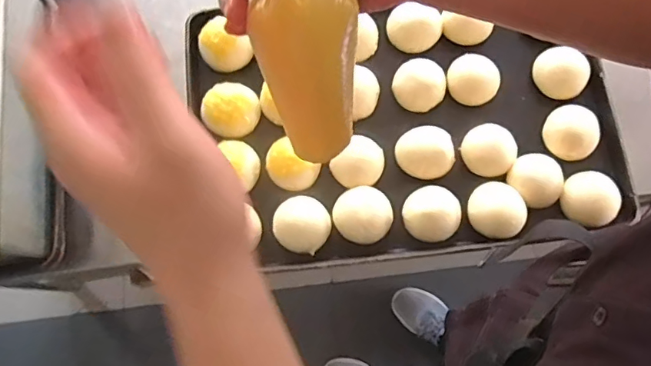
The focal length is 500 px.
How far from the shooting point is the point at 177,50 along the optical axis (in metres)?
0.793

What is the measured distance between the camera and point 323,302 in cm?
161.3

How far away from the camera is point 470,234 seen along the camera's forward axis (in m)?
0.674

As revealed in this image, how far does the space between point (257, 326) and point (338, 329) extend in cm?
138.6

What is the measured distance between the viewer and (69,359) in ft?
4.983

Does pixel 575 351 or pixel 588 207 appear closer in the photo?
pixel 575 351

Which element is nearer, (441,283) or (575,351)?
(575,351)

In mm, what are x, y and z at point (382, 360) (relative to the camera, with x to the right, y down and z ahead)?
(176, 547, 1543)

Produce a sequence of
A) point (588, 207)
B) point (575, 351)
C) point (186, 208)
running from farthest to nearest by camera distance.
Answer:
1. point (588, 207)
2. point (575, 351)
3. point (186, 208)

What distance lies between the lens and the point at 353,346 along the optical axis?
61.64 inches

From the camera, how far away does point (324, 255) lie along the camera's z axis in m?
0.674

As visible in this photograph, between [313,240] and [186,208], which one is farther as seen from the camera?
[313,240]

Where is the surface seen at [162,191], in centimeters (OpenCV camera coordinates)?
(-7.0, 0.4, 22.0)

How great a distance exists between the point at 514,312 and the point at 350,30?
263 mm

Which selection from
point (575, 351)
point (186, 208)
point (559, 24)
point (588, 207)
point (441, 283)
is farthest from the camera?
point (441, 283)

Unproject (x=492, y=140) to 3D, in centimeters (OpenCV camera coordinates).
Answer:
(23.5, -6.0, 70.3)

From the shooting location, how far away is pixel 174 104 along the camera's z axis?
0.229 metres

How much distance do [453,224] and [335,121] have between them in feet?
1.299

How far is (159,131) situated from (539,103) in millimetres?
658

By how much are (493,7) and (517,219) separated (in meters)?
0.405

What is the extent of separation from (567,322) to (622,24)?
0.648 ft

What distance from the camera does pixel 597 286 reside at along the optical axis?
301mm

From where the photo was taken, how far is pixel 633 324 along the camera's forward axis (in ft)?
0.815
